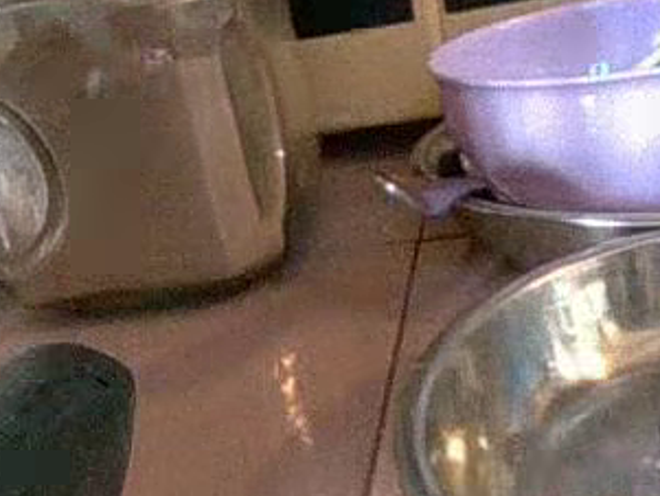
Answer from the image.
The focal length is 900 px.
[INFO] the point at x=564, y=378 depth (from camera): 0.220m
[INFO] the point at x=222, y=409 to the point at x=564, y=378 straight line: 0.101m
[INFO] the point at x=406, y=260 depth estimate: 0.331m
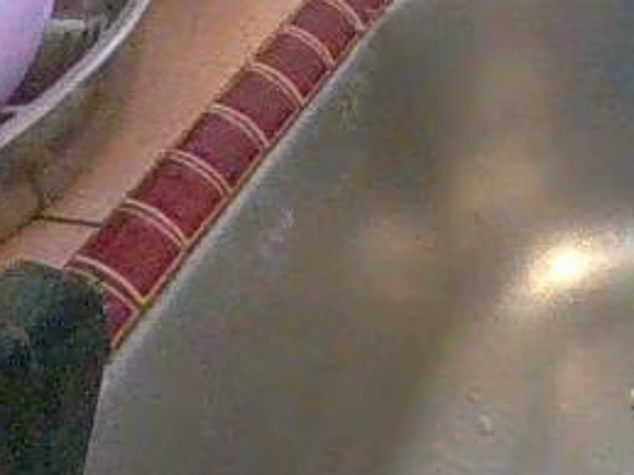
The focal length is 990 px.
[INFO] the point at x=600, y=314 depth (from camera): 0.352m
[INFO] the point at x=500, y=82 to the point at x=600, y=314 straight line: 0.096m
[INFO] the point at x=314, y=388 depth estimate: 0.264m
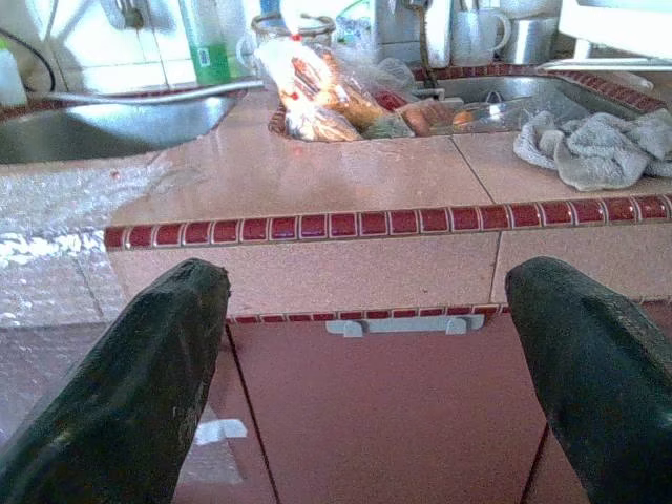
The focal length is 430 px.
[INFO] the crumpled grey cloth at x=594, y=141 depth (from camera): 0.298m
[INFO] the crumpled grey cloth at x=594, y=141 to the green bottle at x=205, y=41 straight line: 0.616m
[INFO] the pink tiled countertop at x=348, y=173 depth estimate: 0.333m
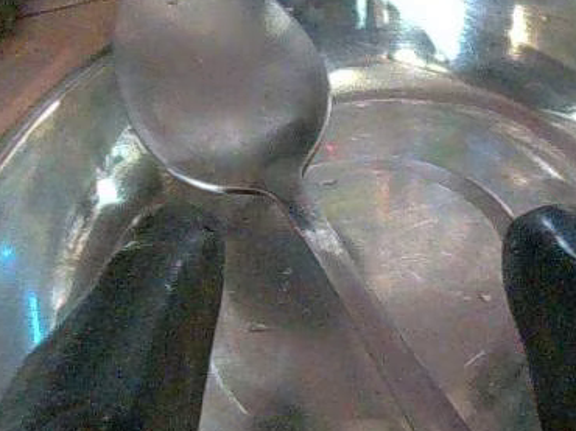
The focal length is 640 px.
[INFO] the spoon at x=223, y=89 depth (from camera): 0.146m
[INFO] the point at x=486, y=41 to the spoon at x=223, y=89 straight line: 0.070m
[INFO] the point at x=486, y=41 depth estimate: 0.160m
